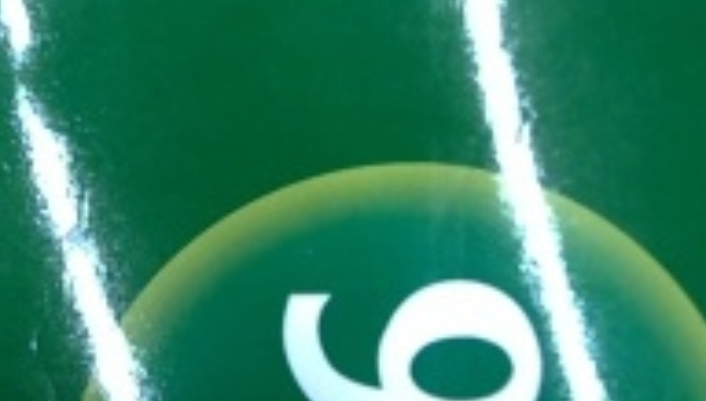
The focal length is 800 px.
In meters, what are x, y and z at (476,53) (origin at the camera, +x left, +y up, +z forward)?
(-0.010, 0.012, 0.068)

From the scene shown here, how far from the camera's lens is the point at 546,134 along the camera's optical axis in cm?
6.8

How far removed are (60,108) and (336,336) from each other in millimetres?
30

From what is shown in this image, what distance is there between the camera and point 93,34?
67 millimetres

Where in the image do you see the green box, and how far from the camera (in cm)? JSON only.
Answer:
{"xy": [402, 343], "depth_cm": 6.7}

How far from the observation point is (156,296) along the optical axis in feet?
0.217

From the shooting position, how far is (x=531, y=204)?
0.068 meters

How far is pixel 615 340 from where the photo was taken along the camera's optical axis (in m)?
0.068

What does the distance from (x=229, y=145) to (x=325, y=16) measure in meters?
0.013

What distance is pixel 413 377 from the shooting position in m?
0.067

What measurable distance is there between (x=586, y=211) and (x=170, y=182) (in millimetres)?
35

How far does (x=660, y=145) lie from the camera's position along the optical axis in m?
0.069

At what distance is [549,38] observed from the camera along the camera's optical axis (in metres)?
0.068

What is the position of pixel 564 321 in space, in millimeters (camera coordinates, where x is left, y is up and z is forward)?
(-18, -10, 68)

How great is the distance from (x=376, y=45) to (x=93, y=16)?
0.024 m
